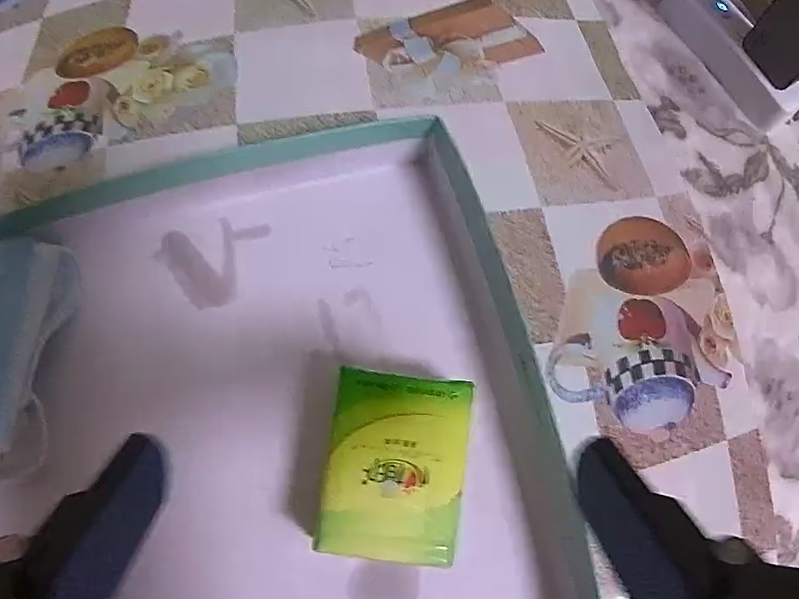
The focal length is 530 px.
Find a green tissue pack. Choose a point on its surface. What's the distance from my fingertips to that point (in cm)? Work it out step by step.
Where the fingertips would meet: pixel (369, 433), depth ≈ 12.9 cm
Green tissue pack: pixel (400, 433), depth ≈ 16.7 cm
Ahead = object depth - fingertip depth = 16.7 - 12.9 = 3.8 cm
Right of the fingertips ≈ 1.0 cm
Down from the fingertips ≈ 1.1 cm
Distance = √(ahead² + right² + down²) = √(3.8² + 1.0² + 1.1²) = 4.1 cm
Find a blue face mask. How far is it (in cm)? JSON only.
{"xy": [3, 297], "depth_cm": 17.9}
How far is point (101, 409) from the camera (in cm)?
18.8
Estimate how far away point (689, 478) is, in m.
0.19
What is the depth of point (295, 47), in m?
0.25
